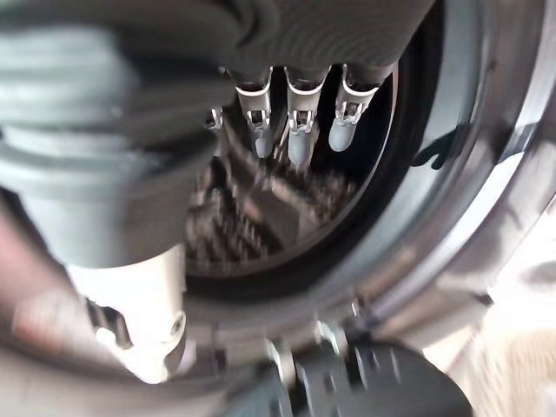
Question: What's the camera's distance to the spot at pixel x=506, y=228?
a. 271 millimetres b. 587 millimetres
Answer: a

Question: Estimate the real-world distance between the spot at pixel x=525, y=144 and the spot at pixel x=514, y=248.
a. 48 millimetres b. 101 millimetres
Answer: b

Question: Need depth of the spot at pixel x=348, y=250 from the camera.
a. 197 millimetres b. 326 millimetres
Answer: b

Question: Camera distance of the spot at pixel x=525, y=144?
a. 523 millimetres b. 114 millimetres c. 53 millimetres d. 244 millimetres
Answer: d

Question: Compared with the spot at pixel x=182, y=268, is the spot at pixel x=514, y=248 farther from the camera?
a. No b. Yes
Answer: b

